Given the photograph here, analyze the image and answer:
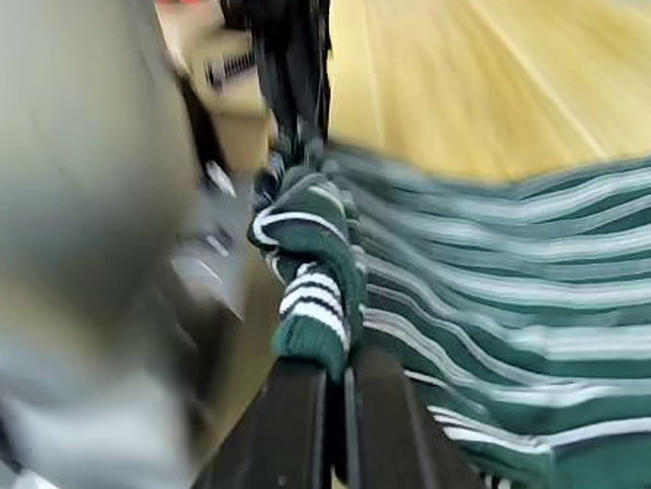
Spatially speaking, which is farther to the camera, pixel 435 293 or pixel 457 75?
pixel 457 75

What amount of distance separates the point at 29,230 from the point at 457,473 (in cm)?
13.6

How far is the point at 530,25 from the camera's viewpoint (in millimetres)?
565

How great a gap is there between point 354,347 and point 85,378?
0.124m

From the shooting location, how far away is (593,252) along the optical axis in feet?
0.765

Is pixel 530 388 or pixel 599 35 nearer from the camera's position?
pixel 530 388

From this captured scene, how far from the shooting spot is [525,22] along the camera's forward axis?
57.2 cm

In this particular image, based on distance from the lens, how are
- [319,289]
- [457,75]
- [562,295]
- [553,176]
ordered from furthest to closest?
[457,75] → [553,176] → [562,295] → [319,289]

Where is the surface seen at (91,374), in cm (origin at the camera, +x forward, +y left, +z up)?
(16.1, 8.6, -4.7)

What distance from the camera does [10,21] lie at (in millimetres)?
134

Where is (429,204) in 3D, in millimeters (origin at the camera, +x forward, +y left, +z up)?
(281, -65, 24)

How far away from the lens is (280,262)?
0.110 metres

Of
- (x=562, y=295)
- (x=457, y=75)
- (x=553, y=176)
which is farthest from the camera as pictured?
(x=457, y=75)

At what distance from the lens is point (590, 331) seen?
0.613 feet

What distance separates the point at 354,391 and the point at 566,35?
22.64 inches

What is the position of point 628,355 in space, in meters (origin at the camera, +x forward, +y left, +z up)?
(0.173, -0.124, -0.045)

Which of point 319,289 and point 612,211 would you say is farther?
point 612,211

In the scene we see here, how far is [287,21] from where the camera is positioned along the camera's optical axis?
265 mm

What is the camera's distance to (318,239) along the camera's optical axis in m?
0.107

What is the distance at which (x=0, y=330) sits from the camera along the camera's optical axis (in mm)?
134

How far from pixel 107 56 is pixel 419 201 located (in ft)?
0.597

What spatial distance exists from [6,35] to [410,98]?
38.4 cm

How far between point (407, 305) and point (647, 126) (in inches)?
10.61
